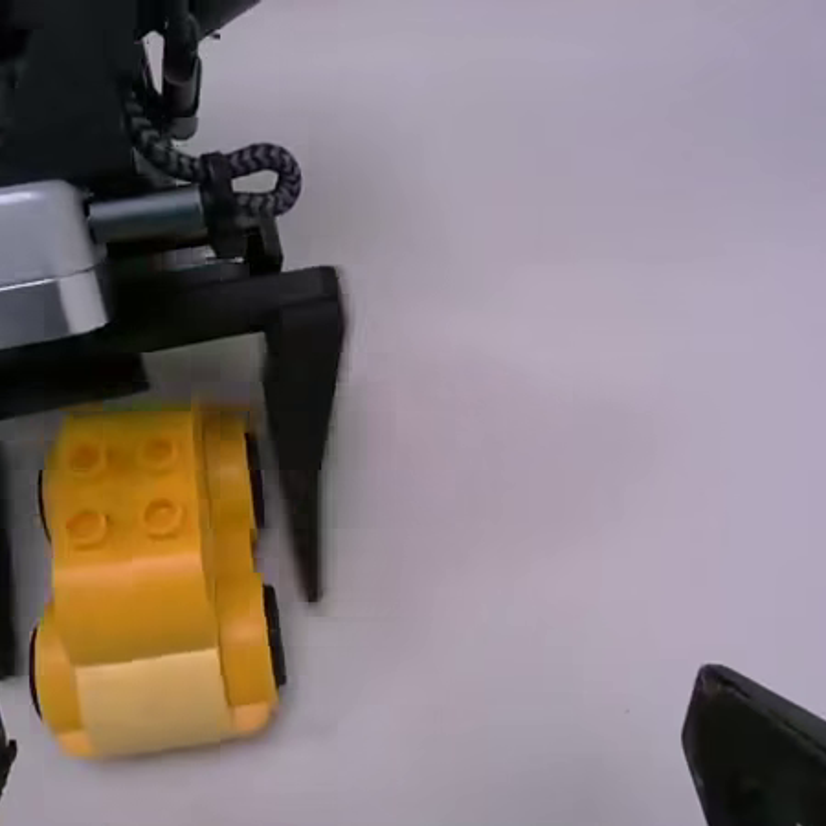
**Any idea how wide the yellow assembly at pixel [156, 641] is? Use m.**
roughly 0.047 meters

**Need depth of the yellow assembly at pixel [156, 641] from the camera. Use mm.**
roughly 159 millimeters

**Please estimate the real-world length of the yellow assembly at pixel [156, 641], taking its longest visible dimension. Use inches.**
roughly 3.2 inches

